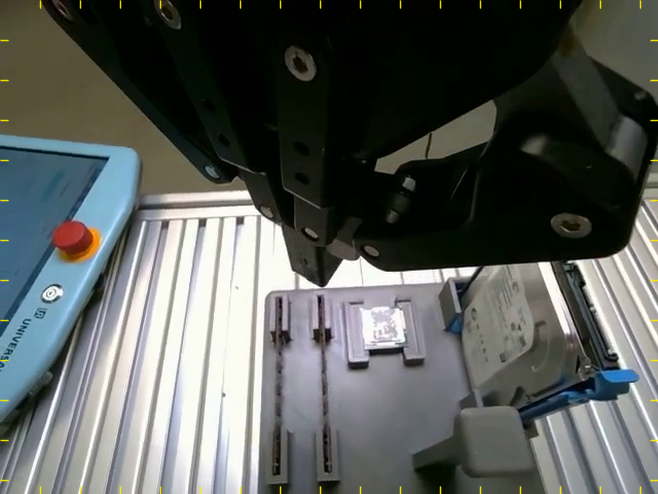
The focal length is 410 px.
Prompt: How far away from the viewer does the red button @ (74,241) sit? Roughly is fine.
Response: 343mm

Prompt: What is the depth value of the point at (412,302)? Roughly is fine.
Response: 362mm

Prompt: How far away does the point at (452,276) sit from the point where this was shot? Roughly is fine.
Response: 392mm

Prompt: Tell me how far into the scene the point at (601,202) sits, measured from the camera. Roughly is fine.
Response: 67mm

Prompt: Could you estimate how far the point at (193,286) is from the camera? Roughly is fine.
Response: 386mm

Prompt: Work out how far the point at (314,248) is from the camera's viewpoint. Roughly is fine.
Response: 134mm

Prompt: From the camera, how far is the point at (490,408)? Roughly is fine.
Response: 195mm

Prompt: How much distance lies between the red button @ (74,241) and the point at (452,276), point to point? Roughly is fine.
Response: 341mm

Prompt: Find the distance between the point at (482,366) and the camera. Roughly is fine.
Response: 304mm

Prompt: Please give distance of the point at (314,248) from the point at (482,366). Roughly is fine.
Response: 227mm

